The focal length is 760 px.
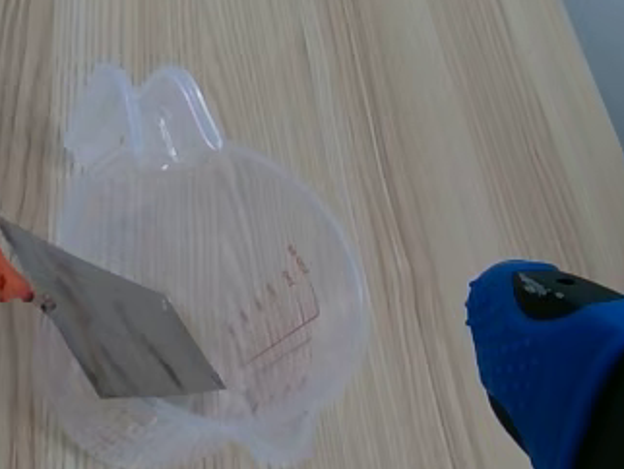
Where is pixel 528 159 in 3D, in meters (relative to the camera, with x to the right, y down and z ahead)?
(0.131, -0.045, 0.483)

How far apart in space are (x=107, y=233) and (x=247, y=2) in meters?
0.213

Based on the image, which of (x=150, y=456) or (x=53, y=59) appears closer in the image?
(x=150, y=456)

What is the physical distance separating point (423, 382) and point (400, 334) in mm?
24

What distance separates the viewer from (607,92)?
29.54 inches

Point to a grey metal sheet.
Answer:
(113, 326)

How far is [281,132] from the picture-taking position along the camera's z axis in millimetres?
382

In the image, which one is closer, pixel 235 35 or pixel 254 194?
pixel 254 194

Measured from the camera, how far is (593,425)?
0.093m

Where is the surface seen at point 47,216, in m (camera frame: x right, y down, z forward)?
(-0.104, -0.007, 0.289)

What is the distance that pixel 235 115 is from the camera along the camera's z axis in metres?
0.371

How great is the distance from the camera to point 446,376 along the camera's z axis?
1.172ft

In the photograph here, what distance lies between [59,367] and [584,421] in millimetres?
191

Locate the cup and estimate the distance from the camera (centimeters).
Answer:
[268, 318], 26.7 centimeters

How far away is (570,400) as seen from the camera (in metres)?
0.095

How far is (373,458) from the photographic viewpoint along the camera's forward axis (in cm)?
31.3

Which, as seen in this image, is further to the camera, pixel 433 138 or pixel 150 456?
pixel 433 138

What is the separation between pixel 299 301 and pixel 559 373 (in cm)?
15.8

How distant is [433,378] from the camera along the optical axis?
352 millimetres
